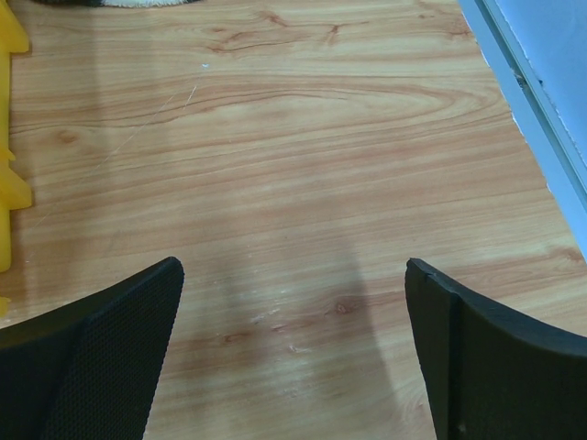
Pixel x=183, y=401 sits 16 cm from the camera.
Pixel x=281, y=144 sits 22 cm from the camera.
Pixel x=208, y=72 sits 23 cm from the camera.
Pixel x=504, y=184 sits 23 cm from the camera.
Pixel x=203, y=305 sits 18 cm from the camera.
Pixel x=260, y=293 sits 18 cm from the camera.
